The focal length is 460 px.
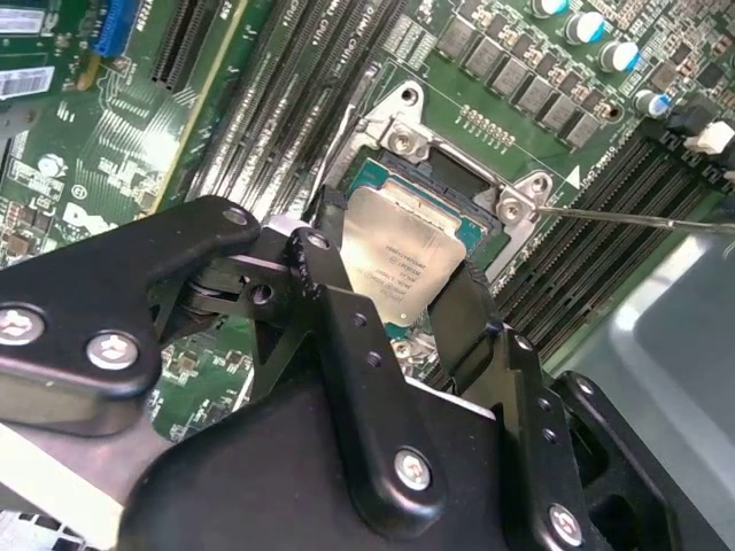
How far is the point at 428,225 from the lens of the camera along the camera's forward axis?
145mm

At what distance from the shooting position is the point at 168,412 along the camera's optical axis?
0.211 meters

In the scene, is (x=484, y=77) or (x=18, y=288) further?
(x=484, y=77)

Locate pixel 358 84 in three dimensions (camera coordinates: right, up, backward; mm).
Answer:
(-2, 61, -146)

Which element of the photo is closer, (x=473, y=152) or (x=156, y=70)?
(x=156, y=70)

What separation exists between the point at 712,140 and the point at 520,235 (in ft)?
0.211

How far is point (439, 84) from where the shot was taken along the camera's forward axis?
147 mm

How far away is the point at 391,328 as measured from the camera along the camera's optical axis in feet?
0.543

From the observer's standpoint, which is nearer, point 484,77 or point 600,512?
point 600,512

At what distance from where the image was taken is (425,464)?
0.214ft

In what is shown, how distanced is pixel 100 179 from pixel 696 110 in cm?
19.6

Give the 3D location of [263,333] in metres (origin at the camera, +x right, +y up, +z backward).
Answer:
(-0.024, -0.015, -0.109)

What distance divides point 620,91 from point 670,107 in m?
0.018

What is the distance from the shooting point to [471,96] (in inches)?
5.86

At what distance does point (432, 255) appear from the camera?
0.489 feet

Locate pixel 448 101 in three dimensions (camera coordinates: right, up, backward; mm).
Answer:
(27, 56, -150)

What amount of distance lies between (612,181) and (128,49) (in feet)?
0.548

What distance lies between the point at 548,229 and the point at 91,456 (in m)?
0.159

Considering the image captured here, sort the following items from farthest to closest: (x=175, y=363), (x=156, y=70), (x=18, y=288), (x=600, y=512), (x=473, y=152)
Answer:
(x=175, y=363) > (x=473, y=152) > (x=156, y=70) > (x=600, y=512) > (x=18, y=288)

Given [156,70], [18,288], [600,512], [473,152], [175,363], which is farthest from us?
[175,363]

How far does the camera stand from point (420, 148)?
0.154 meters

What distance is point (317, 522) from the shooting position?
0.189ft

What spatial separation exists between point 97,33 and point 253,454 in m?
0.128
